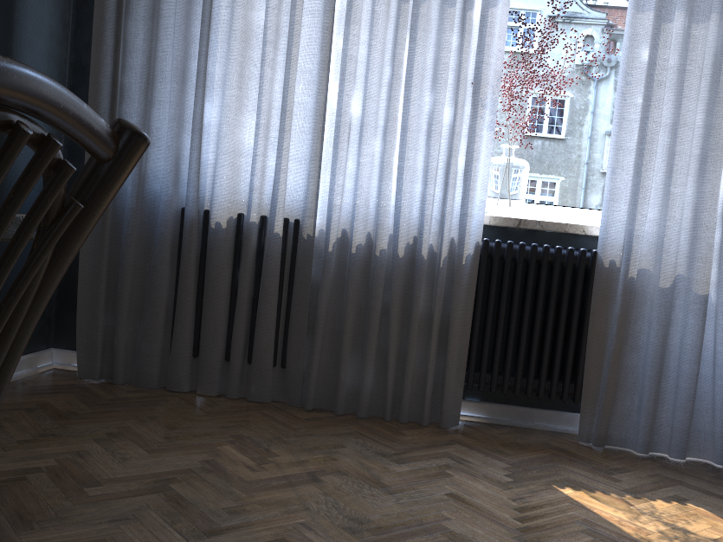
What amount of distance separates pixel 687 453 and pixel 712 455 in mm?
88

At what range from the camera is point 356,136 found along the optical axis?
9.74 ft

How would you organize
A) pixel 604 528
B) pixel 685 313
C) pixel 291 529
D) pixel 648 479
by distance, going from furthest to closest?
pixel 685 313 > pixel 648 479 > pixel 604 528 > pixel 291 529

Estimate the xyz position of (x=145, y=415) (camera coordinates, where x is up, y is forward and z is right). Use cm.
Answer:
(-51, 274, -77)

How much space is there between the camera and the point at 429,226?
114 inches

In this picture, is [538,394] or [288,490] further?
[538,394]

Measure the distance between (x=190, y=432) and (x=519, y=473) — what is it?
1100 mm

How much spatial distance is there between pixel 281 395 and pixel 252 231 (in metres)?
0.67

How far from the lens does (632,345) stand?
9.38 feet

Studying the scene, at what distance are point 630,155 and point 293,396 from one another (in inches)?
62.4

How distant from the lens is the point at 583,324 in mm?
2936

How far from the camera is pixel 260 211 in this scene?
306 cm

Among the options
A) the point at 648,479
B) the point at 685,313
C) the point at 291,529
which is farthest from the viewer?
the point at 685,313

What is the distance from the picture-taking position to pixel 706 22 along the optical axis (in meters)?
2.74

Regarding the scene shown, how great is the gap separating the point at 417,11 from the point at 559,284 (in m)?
1.18

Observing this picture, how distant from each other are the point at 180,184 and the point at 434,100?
1.06 meters

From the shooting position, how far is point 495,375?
2950mm

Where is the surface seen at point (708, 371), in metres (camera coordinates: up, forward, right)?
(-0.38, 2.80, 1.29)

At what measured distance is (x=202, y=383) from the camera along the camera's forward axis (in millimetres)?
3089

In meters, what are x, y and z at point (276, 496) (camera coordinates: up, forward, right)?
(-0.61, 2.06, -0.23)

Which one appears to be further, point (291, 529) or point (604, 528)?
point (604, 528)

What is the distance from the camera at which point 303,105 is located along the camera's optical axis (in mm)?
3020

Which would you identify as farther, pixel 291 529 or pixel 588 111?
pixel 588 111
